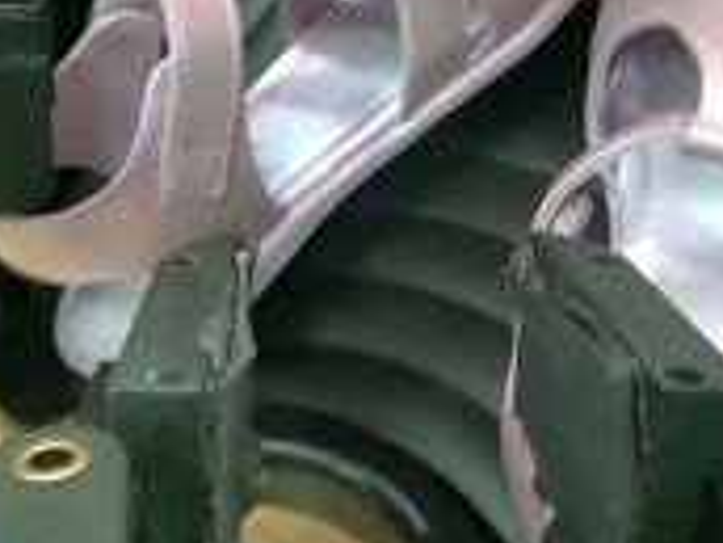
Estimate the camera's range to the point at <203, 410>. Measure in cm. Format: JSON
Answer: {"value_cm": 7.3}
How far away does the point at <292, 23> sit from the point where this was shot? Measure in cm. Format: JSON
Answer: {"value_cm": 25.3}
Distance from camera to the point at <279, 519> minus distance to the point at <346, 267>: what is it? Measure in cm. Format: JSON
Answer: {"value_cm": 8.9}
